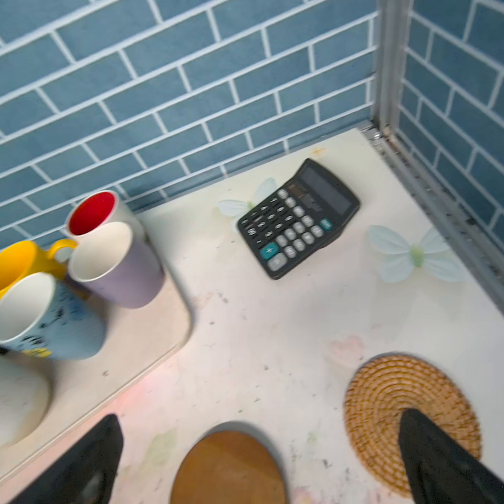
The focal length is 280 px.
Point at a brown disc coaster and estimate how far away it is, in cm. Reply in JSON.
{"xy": [229, 467], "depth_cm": 26.8}
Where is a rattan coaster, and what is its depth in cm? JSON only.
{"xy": [410, 392], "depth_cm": 26.6}
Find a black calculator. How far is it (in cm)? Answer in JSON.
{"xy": [298, 219], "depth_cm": 38.8}
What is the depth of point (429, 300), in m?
0.308
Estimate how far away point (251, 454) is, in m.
0.268
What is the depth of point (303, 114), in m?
0.497
